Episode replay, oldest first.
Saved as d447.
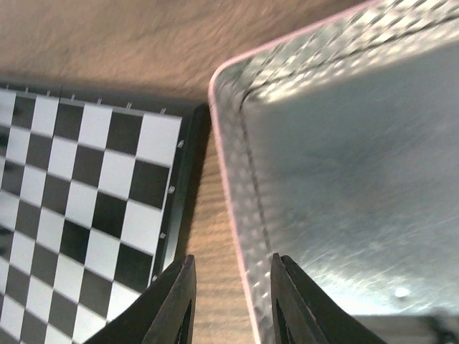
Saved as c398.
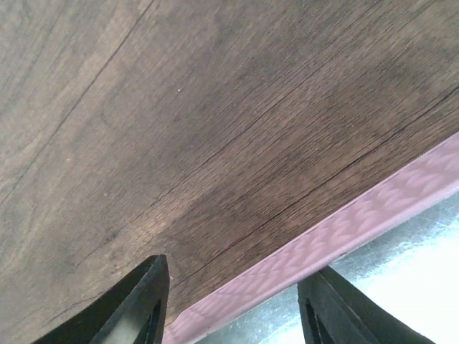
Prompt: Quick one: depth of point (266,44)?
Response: 121 mm.

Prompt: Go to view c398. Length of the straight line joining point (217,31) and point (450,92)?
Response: 97 mm.

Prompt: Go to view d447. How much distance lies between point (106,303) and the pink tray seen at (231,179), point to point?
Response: 152 mm.

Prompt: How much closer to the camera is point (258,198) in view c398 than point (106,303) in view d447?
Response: 84 mm.

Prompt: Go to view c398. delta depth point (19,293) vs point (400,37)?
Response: 94 mm.

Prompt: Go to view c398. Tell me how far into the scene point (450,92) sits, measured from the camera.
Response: 99 mm.

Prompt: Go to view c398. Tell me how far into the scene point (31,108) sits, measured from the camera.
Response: 178 mm.

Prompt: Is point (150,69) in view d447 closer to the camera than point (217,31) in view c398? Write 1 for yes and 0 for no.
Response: 0

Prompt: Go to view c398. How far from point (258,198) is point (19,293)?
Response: 191 mm.

